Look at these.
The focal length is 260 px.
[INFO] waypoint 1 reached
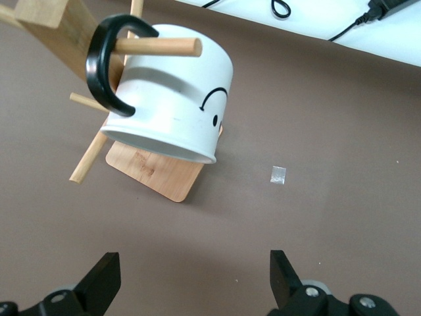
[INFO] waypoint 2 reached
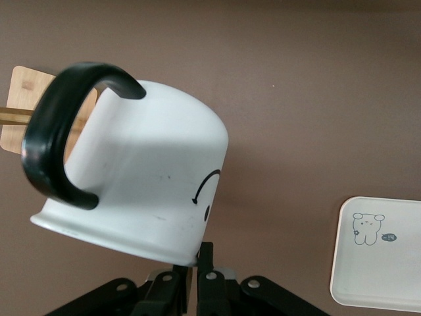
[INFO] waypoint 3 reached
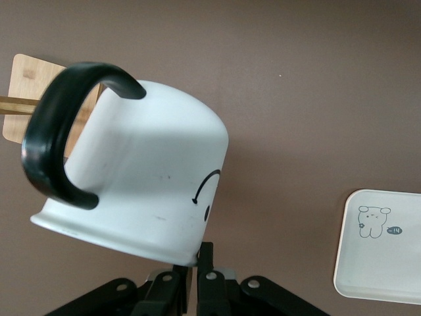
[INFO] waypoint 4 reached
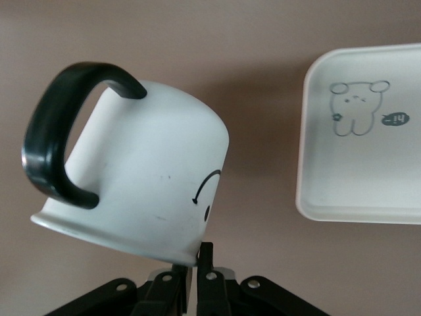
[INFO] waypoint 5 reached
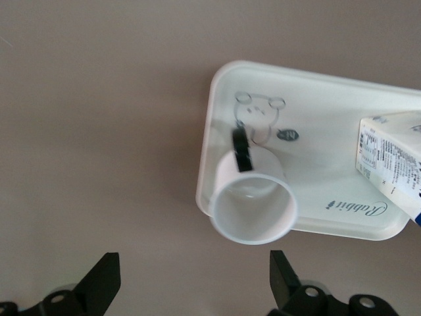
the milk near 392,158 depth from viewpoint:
26.0 cm
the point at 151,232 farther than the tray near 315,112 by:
10.0 cm
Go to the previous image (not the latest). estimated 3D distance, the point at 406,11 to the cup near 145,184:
29.3 cm
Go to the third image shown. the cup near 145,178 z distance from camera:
11.9 cm
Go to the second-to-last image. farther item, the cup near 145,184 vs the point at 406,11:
The point at 406,11
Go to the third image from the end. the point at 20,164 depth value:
49.6 cm
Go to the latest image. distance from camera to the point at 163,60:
29.2 cm
